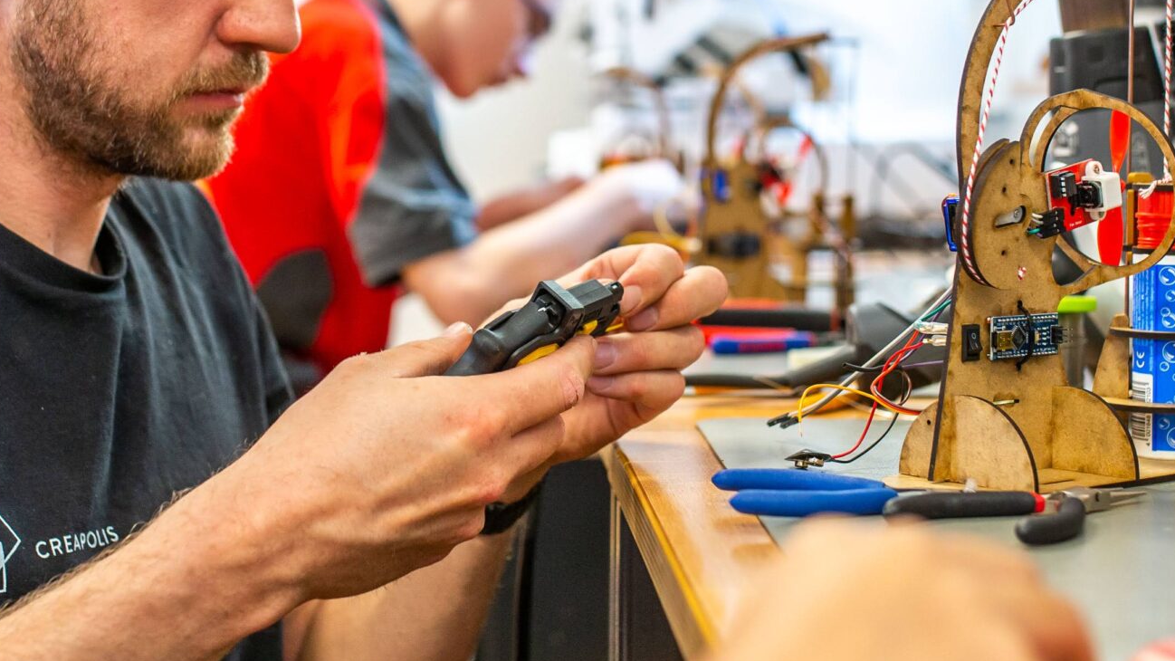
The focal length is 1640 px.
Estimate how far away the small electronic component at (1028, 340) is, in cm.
83.5
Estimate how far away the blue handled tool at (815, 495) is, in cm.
76.9
